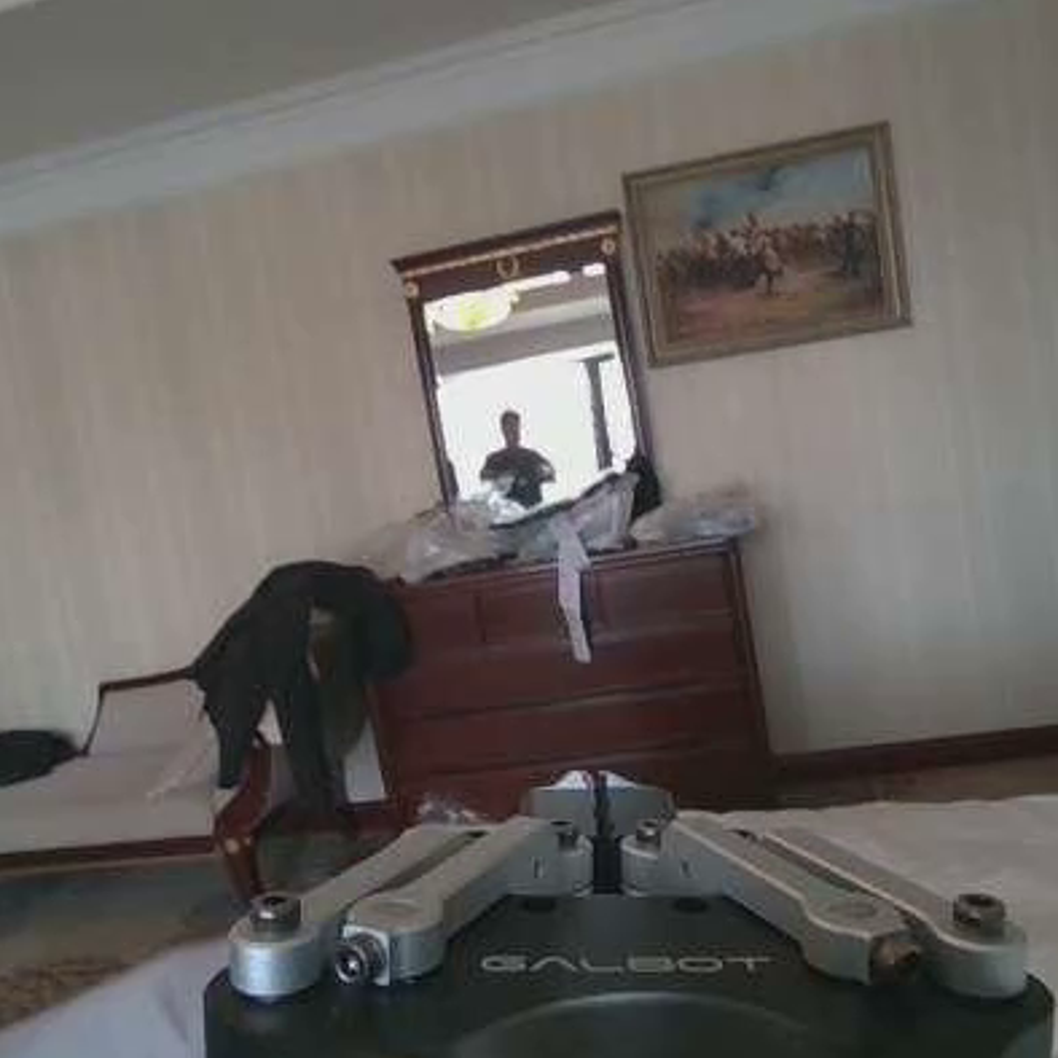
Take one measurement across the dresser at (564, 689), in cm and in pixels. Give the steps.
True size ≈ 115.6 cm
Opposite edges: (371, 708), (756, 671)
Size in pixels = √((756 - 371)² + (708 - 671)²) = 387 px
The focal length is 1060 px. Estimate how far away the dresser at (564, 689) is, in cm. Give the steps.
Depth = focal length · true size / size in pixels = 1060 · 115.6 / 387 = 316.6 cm
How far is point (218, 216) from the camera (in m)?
3.619
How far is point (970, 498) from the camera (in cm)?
325.4
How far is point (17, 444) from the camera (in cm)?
388.5
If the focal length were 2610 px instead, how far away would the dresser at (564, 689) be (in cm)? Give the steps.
Depth = focal length · true size / size in pixels = 2610 · 115.6 / 387 = 779.6 cm
